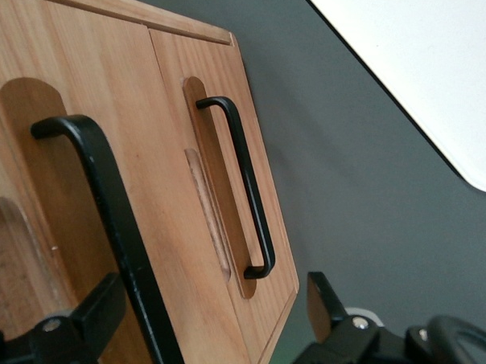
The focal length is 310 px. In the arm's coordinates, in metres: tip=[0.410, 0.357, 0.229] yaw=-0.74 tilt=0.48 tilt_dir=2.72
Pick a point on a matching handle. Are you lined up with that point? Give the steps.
Matching handle: at (249, 187)
Going straight down, the gripper lands at: (316, 165)
Offset right in the picture ~ -0.032 m
Offset up in the picture ~ 0.007 m (measured parallel to the ground, though from here the point appears below the landing spot)
Picture right, in the arm's axes = (cos(yaw), sin(yaw)) = (cos(-0.74), sin(-0.74)) = (0.738, -0.674)
Picture up, in the arm's axes = (-sin(yaw), cos(yaw)) = (0.674, 0.738)
Move = offset right * picture right + offset up * picture up = -0.032 * (0.738, -0.674) + 0.007 * (0.674, 0.738) = (-0.019, 0.027) m
Target = tip + move = (0.410, 0.357) + (-0.019, 0.027) = (0.391, 0.384) m
Length of the move = sqrt((-0.019)**2 + 0.027**2) = 0.033 m
Lined up (within 0.02 m)? 0.033 >= 0.02, so no
